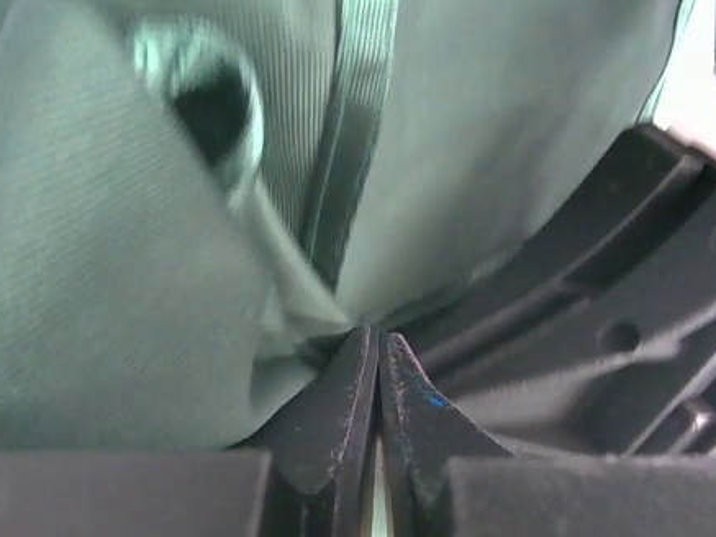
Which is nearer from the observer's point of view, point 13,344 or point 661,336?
point 13,344

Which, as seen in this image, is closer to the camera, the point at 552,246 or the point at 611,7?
the point at 552,246

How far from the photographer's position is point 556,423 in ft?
0.525

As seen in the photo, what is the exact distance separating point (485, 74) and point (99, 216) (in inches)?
4.09

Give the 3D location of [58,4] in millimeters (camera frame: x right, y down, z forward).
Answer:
(-35, -31, 76)

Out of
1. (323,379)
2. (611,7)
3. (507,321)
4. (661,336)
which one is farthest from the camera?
(611,7)

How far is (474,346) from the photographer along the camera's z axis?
157mm

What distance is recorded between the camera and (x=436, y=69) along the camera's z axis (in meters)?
0.141

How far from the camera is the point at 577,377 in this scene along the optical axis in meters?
0.144

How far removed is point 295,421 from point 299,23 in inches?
2.48

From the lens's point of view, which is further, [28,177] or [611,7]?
[611,7]

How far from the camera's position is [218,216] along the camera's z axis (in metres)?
0.106

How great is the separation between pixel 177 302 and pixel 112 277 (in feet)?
0.048

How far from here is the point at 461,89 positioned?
0.497ft

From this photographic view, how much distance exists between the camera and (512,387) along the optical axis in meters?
0.146

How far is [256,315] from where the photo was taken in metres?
0.123

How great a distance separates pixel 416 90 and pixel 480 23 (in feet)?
0.076

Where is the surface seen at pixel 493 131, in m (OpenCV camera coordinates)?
(0.036, -0.036, 0.170)

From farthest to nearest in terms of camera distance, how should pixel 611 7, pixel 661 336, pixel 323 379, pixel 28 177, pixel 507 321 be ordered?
pixel 611 7 > pixel 507 321 > pixel 661 336 > pixel 323 379 > pixel 28 177

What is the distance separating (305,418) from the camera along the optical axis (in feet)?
0.302

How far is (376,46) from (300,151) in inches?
0.94

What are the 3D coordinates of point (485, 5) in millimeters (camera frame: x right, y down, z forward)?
(29, -59, 143)

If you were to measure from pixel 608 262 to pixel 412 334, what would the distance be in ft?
0.170
